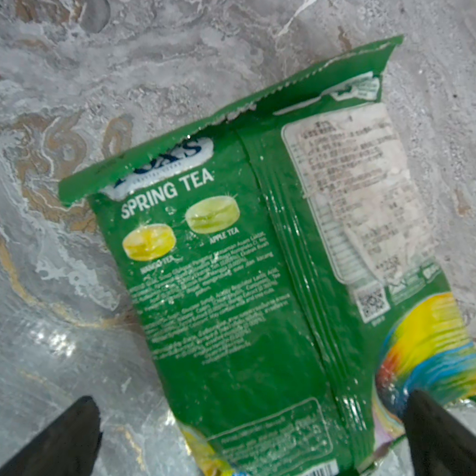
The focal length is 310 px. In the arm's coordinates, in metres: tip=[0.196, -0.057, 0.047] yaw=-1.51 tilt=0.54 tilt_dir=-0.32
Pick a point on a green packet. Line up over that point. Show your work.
Green packet: at (248, 260)
Where the gripper would land: (240, 394)
Offset right in the picture: about 0.004 m
Offset up in the picture: about 0.043 m
Picture right, in the arm's axes = (cos(yaw), sin(yaw)) = (cos(-1.51), sin(-1.51)) = (0.061, -0.998)
Picture up, in the arm's axes = (-sin(yaw), cos(yaw)) = (0.998, 0.061)
Move = offset right * picture right + offset up * picture up = 0.004 * (0.061, -0.998) + 0.043 * (0.998, 0.061) = (0.043, -0.001) m
Target = tip + move = (0.196, -0.057) + (0.043, -0.001) = (0.239, -0.058) m
Distance to move = sqrt(0.043^2 + (-0.001)^2) = 0.043 m
Already lined up (within 0.02 m)? 0.043 >= 0.02, so no
